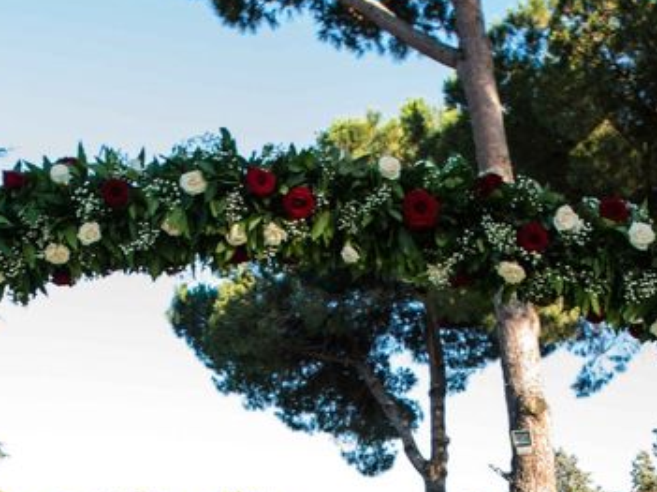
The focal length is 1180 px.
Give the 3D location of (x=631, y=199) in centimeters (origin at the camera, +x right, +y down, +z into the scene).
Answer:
(393, -61, 1548)

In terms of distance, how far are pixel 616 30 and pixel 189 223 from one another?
35.0ft

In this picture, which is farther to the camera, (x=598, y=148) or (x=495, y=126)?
(x=598, y=148)

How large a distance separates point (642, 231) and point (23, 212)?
3195mm

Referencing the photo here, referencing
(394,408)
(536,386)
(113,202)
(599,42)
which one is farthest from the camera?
(394,408)

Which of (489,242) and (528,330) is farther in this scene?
(528,330)

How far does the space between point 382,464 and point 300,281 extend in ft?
15.4

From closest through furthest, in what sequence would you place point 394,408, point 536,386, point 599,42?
point 536,386 → point 599,42 → point 394,408

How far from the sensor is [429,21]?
13801mm

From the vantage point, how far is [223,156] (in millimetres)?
6232

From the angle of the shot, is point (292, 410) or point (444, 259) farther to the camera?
point (292, 410)

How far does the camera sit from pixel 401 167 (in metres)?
6.32

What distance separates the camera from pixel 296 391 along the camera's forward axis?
2291cm

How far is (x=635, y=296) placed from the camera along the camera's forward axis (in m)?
6.23

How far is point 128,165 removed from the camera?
6229mm

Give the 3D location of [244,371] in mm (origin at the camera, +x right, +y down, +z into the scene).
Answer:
(-1623, 2413, 22636)

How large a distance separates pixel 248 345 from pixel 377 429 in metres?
3.24

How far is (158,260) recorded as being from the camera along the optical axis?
6.21m

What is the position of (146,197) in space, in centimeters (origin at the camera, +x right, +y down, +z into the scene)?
(-94, -25, 608)

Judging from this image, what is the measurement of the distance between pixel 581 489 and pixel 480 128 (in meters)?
47.8

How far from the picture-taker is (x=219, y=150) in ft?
20.5

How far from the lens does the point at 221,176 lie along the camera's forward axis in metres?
6.15

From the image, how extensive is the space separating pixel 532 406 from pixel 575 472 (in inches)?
1964
